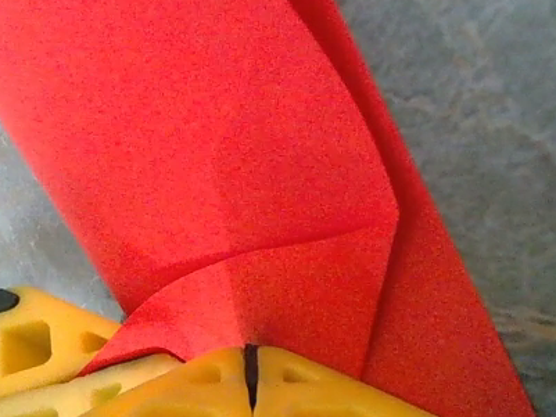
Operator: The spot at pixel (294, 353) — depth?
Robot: 8.7 centimetres
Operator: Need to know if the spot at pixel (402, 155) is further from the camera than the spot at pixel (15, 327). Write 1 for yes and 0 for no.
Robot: 0
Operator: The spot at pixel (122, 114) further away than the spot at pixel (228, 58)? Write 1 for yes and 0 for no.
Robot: 1
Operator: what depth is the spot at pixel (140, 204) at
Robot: 10.3 centimetres
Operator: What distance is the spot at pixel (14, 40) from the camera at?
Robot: 11.1 centimetres
